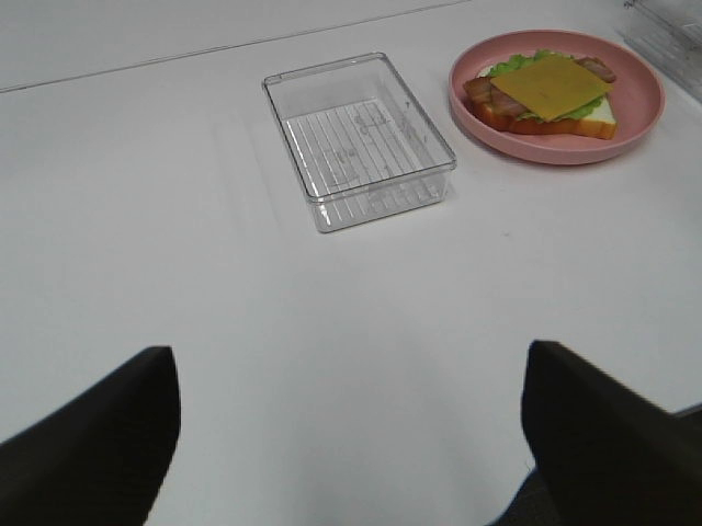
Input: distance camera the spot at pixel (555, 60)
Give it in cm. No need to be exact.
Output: Approximately 57 centimetres
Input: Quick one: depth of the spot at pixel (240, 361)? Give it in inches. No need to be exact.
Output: Approximately 16 inches
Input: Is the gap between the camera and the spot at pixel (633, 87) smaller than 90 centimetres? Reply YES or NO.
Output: YES
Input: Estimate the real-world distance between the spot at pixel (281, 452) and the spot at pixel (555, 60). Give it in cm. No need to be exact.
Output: Approximately 47 centimetres
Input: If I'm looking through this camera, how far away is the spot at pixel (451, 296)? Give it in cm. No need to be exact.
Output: Approximately 43 centimetres
